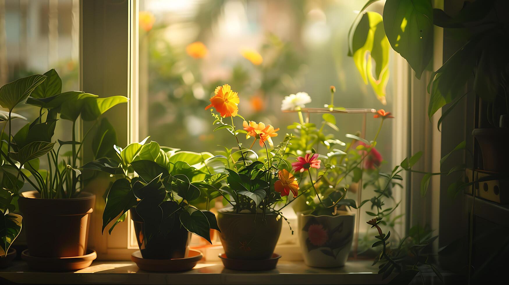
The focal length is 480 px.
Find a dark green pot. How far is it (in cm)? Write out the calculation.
Position in the image: (248, 234)
Edges: (219, 228), (278, 238)
Apparent size = √((278 − 219)² + (238 − 228)²) = 60 px
True size ≈ 12.0 cm
Depth = focal length × true size ÷ apparent size = 480 × 12.0 ÷ 60 = 96.0 cm
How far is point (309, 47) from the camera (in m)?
1.132
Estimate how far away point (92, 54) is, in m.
1.063
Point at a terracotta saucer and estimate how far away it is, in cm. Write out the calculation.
Position in the image: (59, 262)
Edges: (23, 259), (97, 257)
Apparent size = √((97 − 23)² + (259 − 257)²) = 74 px
True size ≈ 14.8 cm
Depth = focal length × true size ÷ apparent size = 480 × 14.8 ÷ 74 = 96.0 cm
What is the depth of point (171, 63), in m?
1.125
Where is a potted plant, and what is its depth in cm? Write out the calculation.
Position in the image: (251, 188)
Edges: (228, 85), (257, 268)
Apparent size = √((257 − 228)² + (268 − 85)²) = 185 px
True size ≈ 37.4 cm
Depth = focal length × true size ÷ apparent size = 480 × 37.4 ÷ 185 = 97.0 cm
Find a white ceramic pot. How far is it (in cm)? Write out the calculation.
Position in the image: (326, 238)
Edges: (303, 257), (354, 215)
Apparent size = √((354 − 303)² + (257 − 215)²) = 66 px
True size ≈ 13.8 cm
Depth = focal length × true size ÷ apparent size = 480 × 13.8 ÷ 66 = 100.4 cm
